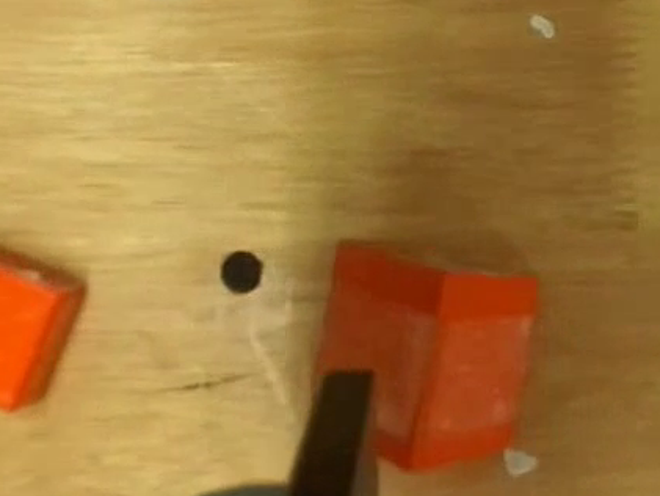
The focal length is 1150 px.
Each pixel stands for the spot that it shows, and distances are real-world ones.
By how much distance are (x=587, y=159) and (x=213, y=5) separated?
0.289 feet

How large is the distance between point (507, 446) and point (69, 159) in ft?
0.371

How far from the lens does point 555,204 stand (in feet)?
0.839

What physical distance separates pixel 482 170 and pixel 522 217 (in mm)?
14

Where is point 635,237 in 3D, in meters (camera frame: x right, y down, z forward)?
(0.069, -0.002, 0.255)

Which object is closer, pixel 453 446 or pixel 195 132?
pixel 453 446

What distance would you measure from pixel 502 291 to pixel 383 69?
0.059 meters

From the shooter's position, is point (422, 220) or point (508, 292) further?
point (422, 220)

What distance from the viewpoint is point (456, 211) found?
257 mm

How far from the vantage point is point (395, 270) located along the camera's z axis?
23.3 cm

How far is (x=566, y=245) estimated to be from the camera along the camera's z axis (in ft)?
0.839

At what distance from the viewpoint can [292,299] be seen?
10.24 inches

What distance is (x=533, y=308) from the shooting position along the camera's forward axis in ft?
0.779

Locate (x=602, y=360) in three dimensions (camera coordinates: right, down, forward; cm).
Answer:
(6.2, 2.6, 25.7)

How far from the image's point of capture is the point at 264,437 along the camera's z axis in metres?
0.262

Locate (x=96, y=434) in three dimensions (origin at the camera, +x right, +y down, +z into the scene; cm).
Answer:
(-5.1, 4.2, 26.4)

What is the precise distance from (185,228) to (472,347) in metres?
0.072

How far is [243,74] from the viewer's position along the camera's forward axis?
10.18 inches

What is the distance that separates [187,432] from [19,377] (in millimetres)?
38

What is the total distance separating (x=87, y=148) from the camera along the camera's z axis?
0.261m

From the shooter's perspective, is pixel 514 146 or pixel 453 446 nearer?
pixel 453 446
